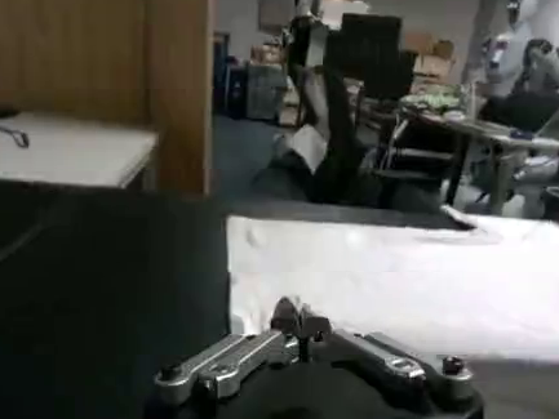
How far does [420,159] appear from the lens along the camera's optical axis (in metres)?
4.04

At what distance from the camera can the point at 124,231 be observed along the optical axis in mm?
524

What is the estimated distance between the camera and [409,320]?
1.282 ft

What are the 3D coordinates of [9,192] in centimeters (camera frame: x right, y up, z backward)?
(-38.2, 2.4, -59.9)

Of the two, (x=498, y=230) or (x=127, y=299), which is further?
(x=498, y=230)

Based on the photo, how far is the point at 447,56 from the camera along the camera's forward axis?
22.339 ft

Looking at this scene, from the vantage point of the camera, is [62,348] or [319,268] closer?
[62,348]

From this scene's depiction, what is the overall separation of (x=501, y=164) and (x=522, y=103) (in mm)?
437

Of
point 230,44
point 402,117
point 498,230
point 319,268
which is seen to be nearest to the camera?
point 319,268

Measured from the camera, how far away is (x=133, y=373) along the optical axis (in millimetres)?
304

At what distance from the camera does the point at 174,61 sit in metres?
1.17

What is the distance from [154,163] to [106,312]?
0.92m

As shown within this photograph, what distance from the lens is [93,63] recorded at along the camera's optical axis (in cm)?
136.7

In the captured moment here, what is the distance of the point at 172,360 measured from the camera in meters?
0.32

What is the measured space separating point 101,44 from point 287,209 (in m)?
1.05

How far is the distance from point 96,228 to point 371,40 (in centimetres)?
221.3

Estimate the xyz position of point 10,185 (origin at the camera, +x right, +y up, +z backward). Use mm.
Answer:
(-397, 36, -626)

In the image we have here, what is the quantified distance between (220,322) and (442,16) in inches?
293.10

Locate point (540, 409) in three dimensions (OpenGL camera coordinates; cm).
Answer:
(17.3, -13.3, -27.8)

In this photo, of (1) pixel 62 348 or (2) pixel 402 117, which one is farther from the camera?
(2) pixel 402 117

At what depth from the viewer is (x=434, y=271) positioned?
0.49m

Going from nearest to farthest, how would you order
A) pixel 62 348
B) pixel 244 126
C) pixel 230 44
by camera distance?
1. pixel 62 348
2. pixel 244 126
3. pixel 230 44

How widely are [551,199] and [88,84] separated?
3214mm
